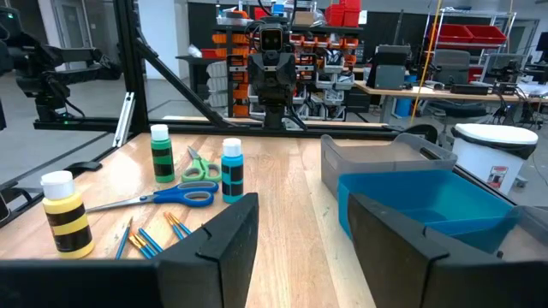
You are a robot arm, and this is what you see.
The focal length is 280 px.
Advance the TCP 0.5 metres along its approach direction: would it remain short of the green-handled scissors? nope
Would the gripper have to move left or right to meet the blue plastic tray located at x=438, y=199? right
is the green-handled scissors left of the jaws yep
